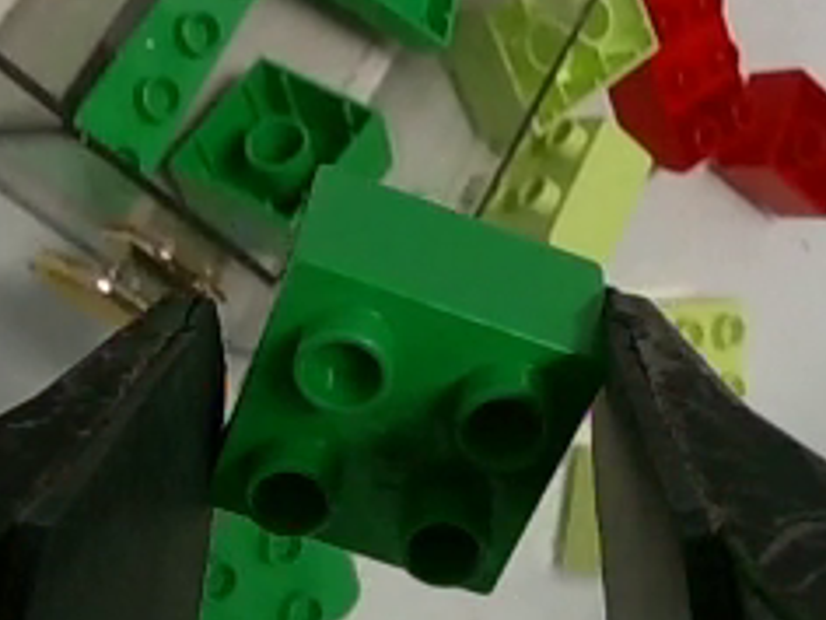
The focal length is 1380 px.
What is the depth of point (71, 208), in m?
0.251
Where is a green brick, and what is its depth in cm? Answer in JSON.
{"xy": [425, 376], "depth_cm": 13.0}
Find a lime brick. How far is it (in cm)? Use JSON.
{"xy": [572, 183], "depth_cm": 32.0}
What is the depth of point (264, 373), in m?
0.131
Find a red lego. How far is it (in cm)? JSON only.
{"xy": [789, 148], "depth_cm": 38.2}
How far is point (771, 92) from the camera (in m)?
0.386
